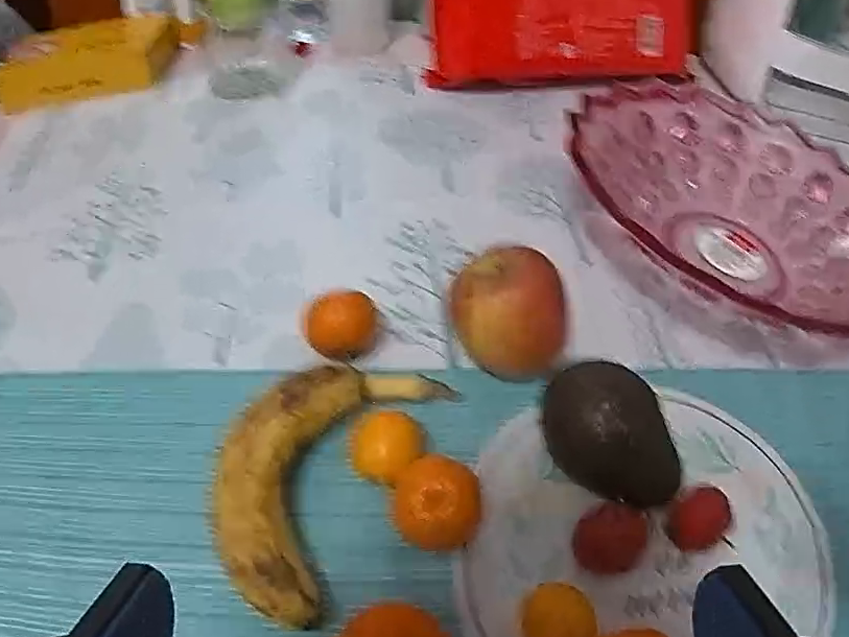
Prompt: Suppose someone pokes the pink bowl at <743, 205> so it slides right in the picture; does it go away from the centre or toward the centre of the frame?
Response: away from the centre

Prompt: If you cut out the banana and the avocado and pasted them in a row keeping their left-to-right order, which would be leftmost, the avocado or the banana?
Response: the banana

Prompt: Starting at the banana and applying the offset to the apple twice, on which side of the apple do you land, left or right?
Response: right

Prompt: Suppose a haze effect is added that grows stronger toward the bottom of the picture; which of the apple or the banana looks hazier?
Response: the banana

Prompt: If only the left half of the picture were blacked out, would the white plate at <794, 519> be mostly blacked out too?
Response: no

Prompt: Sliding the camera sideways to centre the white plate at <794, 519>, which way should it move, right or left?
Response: right

